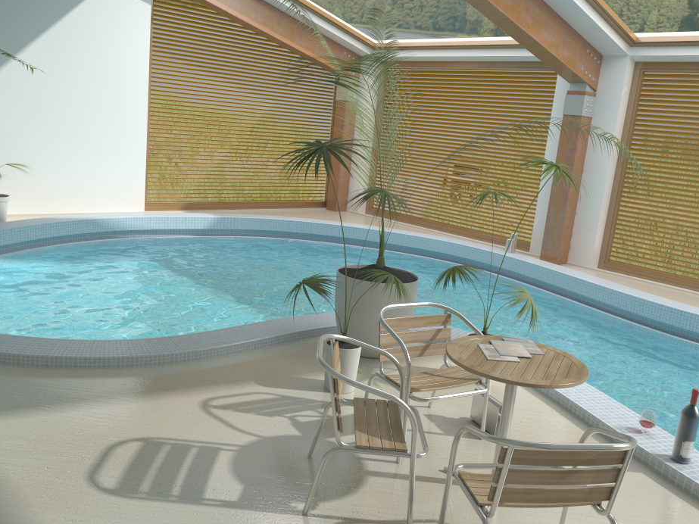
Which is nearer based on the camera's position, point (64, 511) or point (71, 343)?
point (64, 511)

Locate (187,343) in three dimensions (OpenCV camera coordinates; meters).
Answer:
(-1.20, 0.61, 4.97)

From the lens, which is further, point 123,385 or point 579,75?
point 579,75

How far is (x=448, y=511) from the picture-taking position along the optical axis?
326 cm

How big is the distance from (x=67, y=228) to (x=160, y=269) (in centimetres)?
187

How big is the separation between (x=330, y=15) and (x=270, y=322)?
7905 mm

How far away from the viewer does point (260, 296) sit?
772 cm

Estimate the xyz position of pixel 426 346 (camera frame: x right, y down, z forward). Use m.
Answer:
(0.48, 0.53, 4.18)

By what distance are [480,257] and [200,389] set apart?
686 centimetres

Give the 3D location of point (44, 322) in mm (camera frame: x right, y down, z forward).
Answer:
(-2792, 558, 6091)

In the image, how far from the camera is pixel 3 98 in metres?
9.30

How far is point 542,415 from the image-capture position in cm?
452

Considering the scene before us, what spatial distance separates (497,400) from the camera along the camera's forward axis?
13.5ft

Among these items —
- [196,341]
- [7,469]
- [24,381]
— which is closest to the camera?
[7,469]

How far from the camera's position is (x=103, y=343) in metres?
4.79

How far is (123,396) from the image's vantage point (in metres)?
4.14

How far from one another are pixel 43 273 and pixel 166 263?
5.20 ft

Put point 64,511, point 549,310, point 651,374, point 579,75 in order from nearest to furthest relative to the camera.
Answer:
point 64,511
point 651,374
point 549,310
point 579,75

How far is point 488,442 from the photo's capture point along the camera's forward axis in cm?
404

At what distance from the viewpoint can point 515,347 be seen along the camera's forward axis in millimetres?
3515

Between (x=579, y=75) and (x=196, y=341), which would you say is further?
(x=579, y=75)

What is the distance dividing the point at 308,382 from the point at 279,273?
14.3 ft

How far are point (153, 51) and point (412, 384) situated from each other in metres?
9.15
